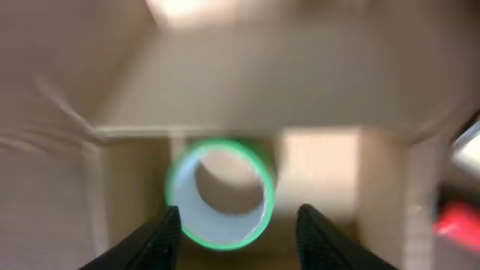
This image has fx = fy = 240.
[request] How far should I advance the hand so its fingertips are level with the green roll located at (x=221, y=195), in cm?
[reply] 13.0 cm
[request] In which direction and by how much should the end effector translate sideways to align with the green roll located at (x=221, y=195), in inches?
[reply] 0.7 in left
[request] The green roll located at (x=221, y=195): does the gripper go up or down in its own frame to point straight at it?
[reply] down
